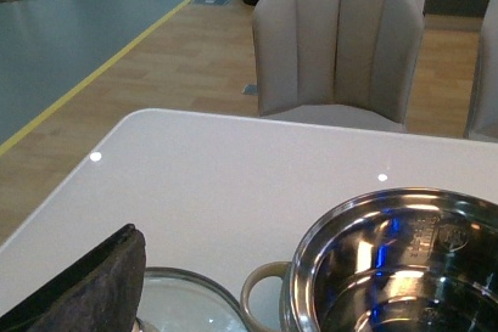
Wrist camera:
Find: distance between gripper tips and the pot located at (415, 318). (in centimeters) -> approximately 38.1 cm
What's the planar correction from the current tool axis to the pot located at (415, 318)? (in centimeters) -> right by 10.0 cm, then down by 29.0 cm
